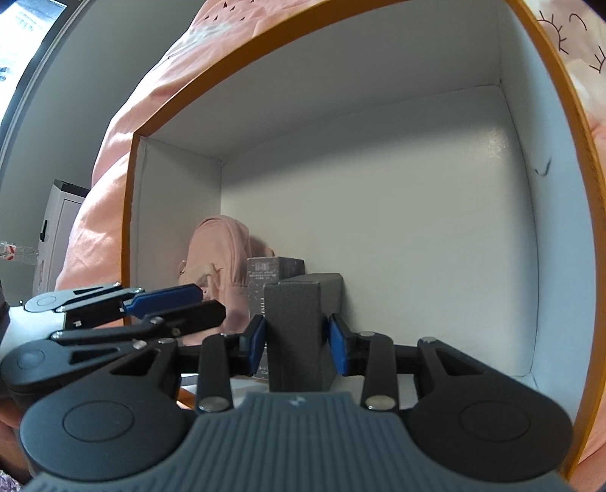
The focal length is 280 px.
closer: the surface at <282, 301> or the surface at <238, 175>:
The surface at <282, 301>
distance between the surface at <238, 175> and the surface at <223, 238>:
0.100 m
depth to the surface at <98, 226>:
0.252 m
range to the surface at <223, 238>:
0.220 m
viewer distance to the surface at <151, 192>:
0.235 m
